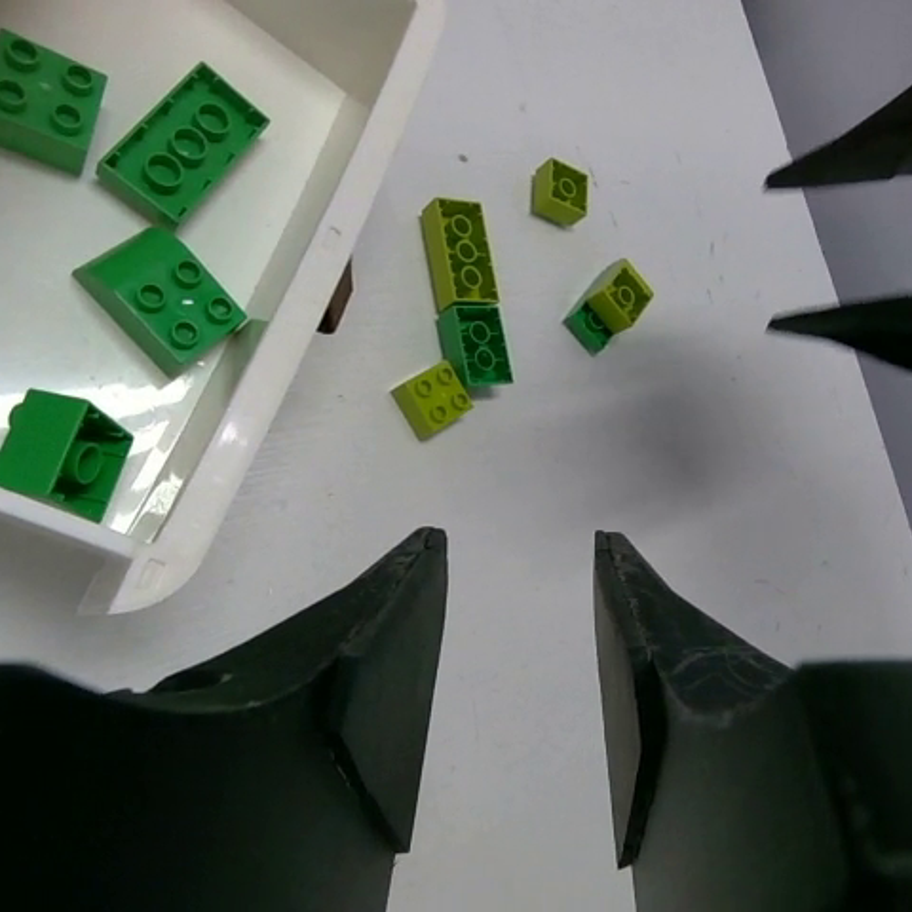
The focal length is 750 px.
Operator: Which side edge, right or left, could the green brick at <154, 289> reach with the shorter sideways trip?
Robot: left
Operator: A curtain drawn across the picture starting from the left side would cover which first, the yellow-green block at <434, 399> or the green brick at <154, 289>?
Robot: the green brick
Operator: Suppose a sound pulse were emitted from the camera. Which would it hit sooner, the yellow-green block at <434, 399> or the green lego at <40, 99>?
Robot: the green lego
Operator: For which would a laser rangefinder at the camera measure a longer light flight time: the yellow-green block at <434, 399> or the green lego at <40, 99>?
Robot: the yellow-green block
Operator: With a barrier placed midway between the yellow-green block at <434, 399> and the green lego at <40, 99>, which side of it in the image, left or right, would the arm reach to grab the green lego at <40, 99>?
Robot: left
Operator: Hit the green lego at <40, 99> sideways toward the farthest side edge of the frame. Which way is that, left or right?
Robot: right
